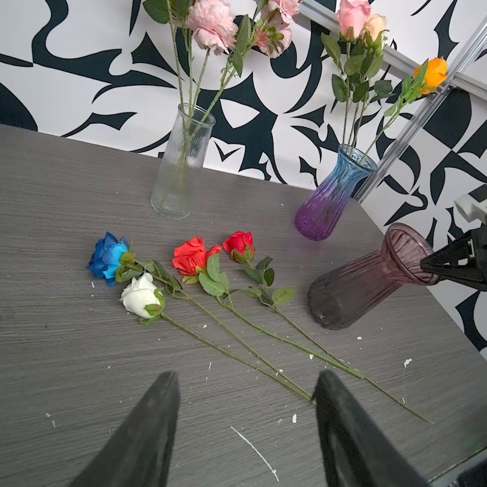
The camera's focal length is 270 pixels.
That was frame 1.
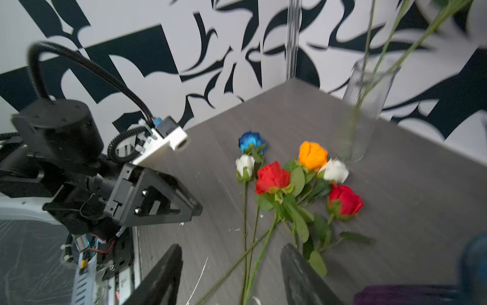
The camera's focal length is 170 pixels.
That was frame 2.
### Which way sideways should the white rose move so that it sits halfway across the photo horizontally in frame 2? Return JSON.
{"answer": "left"}

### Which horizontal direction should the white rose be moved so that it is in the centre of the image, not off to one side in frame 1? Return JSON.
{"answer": "right"}

